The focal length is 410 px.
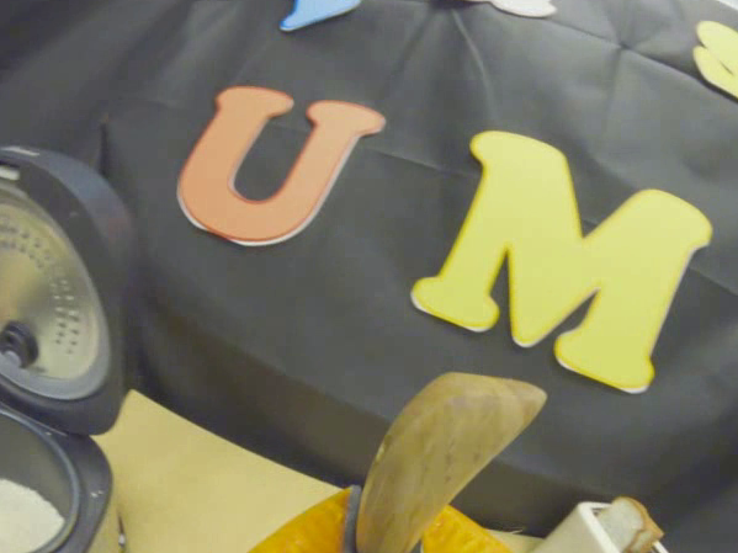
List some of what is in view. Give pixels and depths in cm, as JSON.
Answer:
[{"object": "wooden spoon", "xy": [434, 455], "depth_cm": 8.2}]

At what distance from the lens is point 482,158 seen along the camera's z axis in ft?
1.778

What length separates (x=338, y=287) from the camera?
0.580m

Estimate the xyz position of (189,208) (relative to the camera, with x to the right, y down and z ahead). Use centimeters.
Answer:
(-30.7, -14.4, 65.0)

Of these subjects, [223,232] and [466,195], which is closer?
[466,195]

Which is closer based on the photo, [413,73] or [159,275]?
[413,73]

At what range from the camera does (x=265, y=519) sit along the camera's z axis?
0.437m

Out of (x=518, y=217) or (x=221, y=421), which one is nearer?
(x=518, y=217)

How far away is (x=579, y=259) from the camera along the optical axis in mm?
490

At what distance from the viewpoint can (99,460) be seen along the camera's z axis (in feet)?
0.789

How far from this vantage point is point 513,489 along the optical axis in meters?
0.494

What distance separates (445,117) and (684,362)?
0.527m

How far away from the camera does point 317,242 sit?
0.595m

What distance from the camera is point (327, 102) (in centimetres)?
62.6

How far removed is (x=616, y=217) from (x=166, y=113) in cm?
79.8

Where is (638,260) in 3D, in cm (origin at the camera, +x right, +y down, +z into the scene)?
(36.0, -4.1, 46.3)

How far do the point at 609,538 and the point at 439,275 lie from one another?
18.51 inches

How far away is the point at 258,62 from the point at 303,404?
2.325ft
